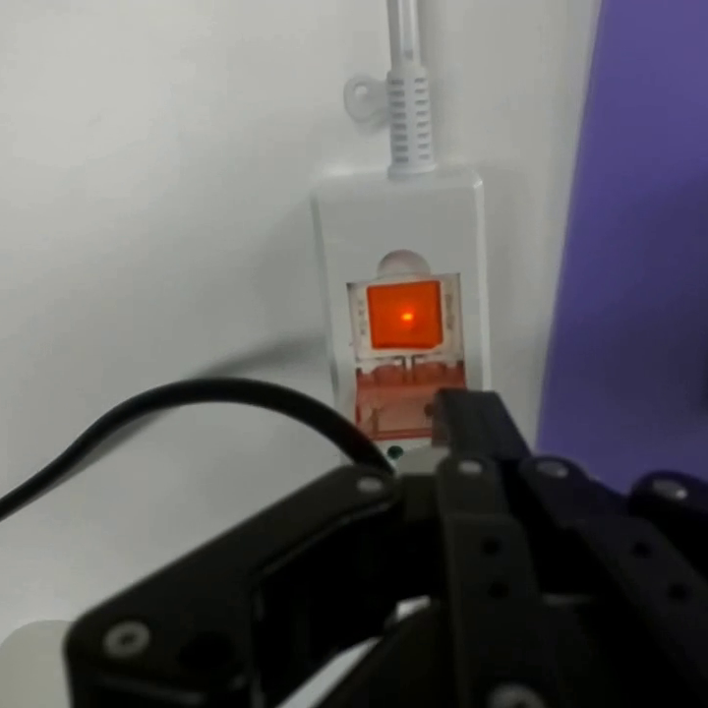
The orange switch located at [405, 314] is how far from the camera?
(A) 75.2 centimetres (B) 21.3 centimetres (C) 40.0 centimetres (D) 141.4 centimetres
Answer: B
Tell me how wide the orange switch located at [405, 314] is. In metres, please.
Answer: 0.022 metres
